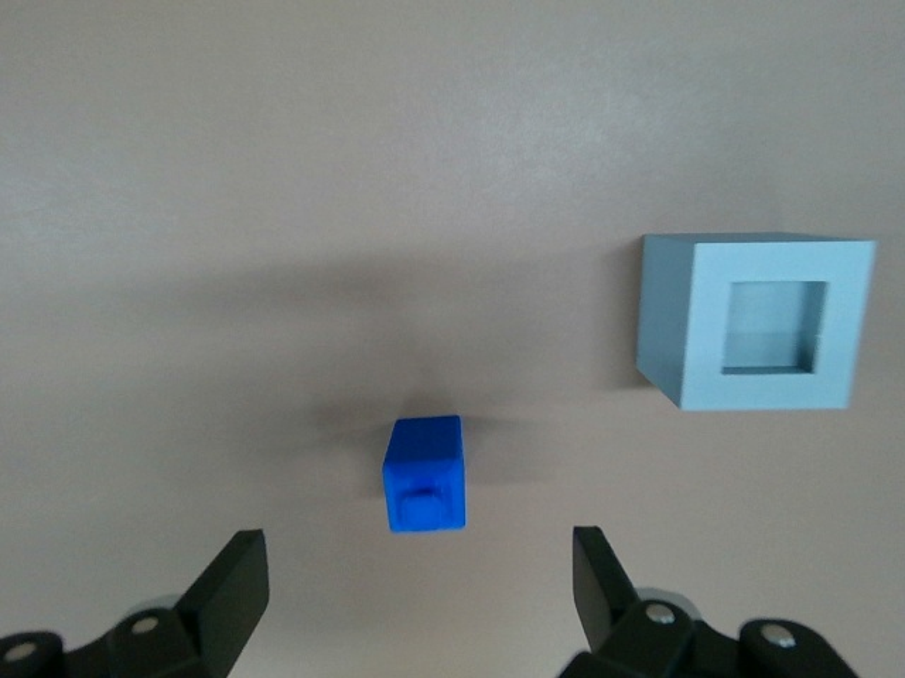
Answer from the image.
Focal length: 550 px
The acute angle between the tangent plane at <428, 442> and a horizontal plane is 89 deg.
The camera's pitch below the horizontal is 75 deg.
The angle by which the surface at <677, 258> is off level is 90 deg.
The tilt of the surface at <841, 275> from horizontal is 1 deg.
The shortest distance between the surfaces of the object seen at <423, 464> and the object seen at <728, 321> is 12 cm.
